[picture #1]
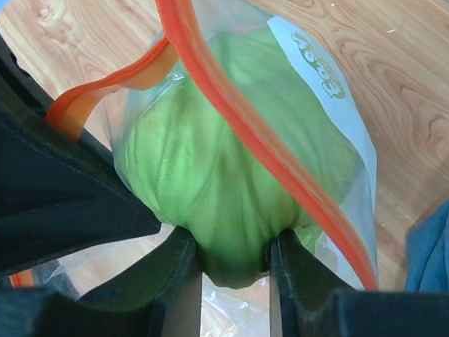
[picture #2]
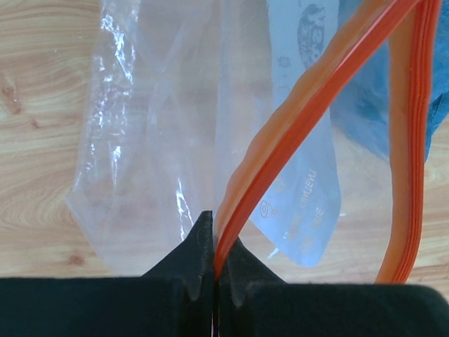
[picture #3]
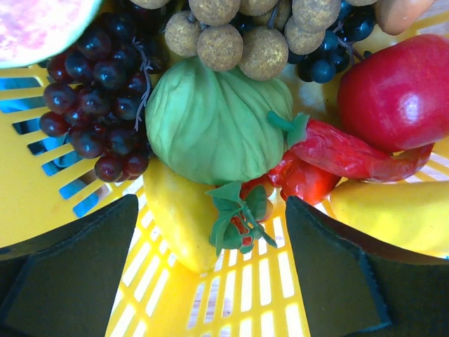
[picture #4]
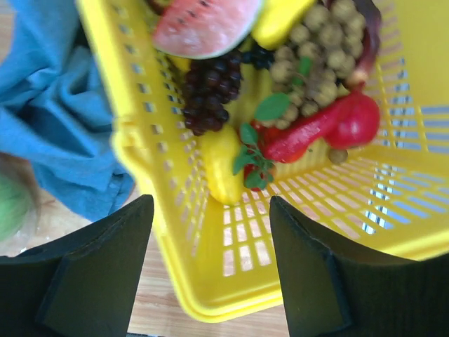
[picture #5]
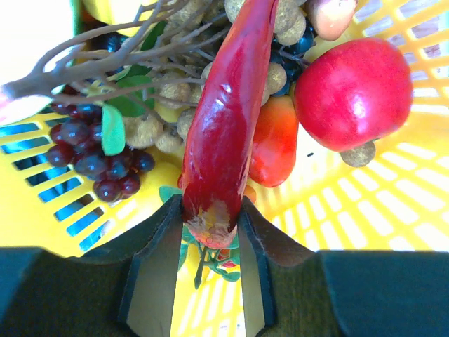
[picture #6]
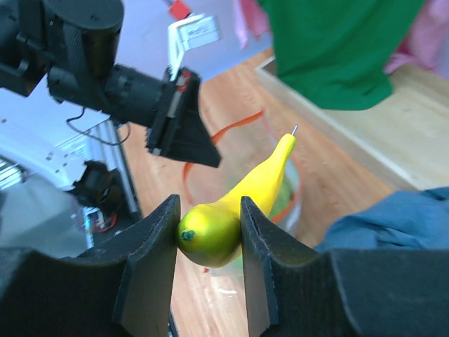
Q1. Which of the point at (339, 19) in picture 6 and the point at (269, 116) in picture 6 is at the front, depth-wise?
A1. the point at (339, 19) in picture 6

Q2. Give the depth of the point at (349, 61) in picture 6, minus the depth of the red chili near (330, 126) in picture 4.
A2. 25.4 cm

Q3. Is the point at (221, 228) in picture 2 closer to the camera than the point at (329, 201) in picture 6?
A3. yes

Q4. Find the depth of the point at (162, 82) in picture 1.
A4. 12.1 cm

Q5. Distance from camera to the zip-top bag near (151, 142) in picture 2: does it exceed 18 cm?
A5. yes

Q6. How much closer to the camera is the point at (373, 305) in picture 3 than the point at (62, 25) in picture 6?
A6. 13.8 cm

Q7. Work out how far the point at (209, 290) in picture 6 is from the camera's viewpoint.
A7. 50.9 cm

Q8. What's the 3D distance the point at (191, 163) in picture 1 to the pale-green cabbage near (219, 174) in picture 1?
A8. 0.9 cm

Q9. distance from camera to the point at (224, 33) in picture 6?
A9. 79.0 cm

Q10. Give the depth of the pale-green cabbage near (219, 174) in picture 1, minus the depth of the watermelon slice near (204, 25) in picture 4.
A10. -17.3 cm

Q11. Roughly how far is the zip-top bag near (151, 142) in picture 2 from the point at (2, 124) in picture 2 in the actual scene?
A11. 14.0 cm

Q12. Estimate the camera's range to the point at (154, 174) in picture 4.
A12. 19.1 cm

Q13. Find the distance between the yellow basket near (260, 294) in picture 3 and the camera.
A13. 19.1 cm

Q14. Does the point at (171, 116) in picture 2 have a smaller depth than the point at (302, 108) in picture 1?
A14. no

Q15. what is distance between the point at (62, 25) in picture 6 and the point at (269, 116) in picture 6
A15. 54.3 cm

